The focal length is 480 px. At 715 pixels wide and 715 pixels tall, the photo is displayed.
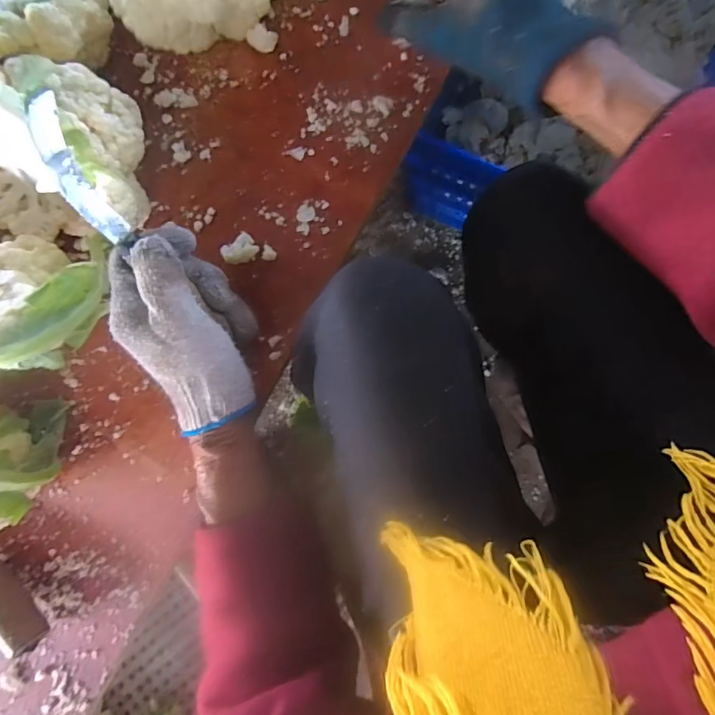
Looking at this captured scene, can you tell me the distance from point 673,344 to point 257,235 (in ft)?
1.02

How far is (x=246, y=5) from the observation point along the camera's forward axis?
0.34 meters

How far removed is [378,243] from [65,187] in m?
0.49

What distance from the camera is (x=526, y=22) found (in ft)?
0.89

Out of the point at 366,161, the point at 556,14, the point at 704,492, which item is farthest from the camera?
the point at 366,161

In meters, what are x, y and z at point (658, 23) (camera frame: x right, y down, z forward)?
(0.401, -0.445, 0.583)

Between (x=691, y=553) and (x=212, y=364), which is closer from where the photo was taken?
(x=691, y=553)

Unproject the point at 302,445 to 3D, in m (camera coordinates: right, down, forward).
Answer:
(-0.040, 0.063, 0.363)

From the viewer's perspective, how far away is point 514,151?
61.5 centimetres

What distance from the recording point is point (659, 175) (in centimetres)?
25.6

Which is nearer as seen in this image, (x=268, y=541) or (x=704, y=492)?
(x=704, y=492)

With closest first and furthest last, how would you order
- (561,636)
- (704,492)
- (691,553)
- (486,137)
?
(561,636) → (691,553) → (704,492) → (486,137)

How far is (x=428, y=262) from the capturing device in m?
0.70

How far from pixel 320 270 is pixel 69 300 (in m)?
0.17

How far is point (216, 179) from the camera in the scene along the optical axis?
380mm

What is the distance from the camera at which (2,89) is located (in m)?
0.29

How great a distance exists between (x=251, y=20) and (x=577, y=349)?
352mm

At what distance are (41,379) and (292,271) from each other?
23.0 centimetres

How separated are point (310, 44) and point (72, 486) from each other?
404mm

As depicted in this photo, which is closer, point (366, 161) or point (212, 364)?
point (212, 364)

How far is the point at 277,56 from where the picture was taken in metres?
0.37

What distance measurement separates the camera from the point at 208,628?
12.76 inches

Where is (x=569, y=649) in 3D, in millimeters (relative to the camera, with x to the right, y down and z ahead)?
(63, 85, 146)
